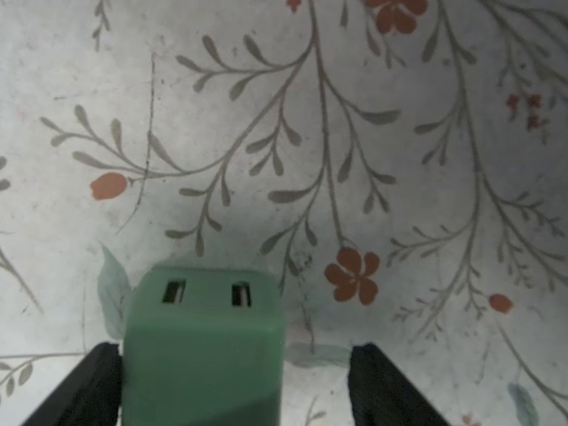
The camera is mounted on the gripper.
[request] Is the mint green rounded-cube plug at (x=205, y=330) less than 50 millimetres from where the fingers end? Return a boolean.
[reply] True
